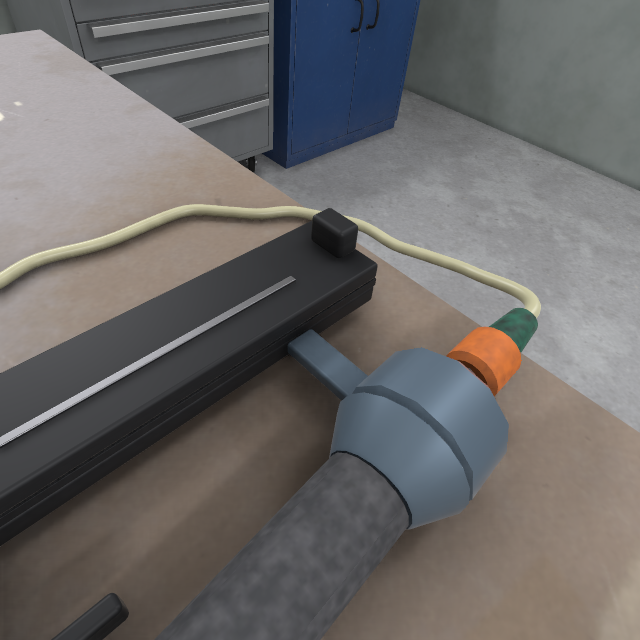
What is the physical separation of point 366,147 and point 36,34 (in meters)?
1.844

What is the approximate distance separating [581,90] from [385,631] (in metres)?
2.593

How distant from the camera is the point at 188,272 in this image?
0.297 meters

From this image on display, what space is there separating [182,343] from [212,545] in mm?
84

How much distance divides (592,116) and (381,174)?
104.2cm

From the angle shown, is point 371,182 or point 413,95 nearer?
point 371,182

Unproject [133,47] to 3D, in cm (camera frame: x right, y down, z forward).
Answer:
(-53.0, -77.4, 132.0)

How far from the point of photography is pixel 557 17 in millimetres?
2089

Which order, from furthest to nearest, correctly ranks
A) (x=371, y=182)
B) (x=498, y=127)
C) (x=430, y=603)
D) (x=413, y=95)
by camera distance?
1. (x=413, y=95)
2. (x=498, y=127)
3. (x=371, y=182)
4. (x=430, y=603)

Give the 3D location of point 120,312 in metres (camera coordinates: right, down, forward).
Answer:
(-0.116, -0.004, 0.269)

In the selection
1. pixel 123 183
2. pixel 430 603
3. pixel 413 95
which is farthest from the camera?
pixel 413 95

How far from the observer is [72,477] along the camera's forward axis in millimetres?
176

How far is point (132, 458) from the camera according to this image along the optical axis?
0.644 feet

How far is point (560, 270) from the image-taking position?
1.705m

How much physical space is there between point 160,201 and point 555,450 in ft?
1.003

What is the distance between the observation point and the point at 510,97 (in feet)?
7.865

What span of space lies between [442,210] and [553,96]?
944 millimetres

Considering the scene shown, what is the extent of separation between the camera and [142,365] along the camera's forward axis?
19.5cm

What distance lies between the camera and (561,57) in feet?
7.051

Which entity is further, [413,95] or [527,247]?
[413,95]

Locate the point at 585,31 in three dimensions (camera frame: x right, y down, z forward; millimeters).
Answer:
(1164, -1265, 2037)

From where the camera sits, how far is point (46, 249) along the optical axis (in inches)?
11.88

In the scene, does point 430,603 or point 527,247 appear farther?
point 527,247
